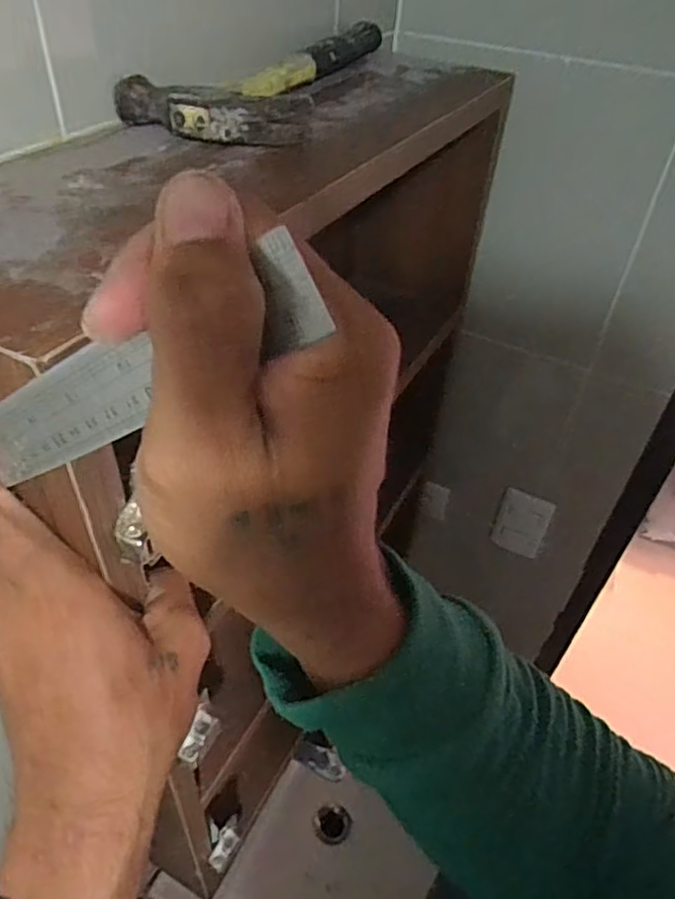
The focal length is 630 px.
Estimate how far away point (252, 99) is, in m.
0.411
